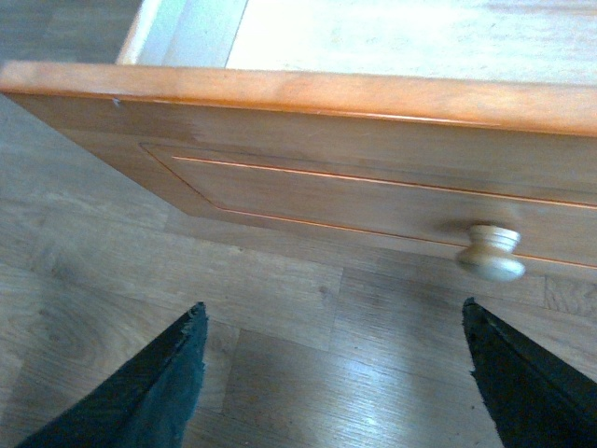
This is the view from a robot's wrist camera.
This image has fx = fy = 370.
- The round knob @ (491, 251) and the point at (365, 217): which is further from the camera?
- The point at (365, 217)
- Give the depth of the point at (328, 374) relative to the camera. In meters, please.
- 0.470 m
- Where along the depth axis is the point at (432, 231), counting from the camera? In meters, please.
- 0.177 m
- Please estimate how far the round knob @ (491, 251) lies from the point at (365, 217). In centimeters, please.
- 5.9 cm
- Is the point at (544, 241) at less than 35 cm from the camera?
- Yes
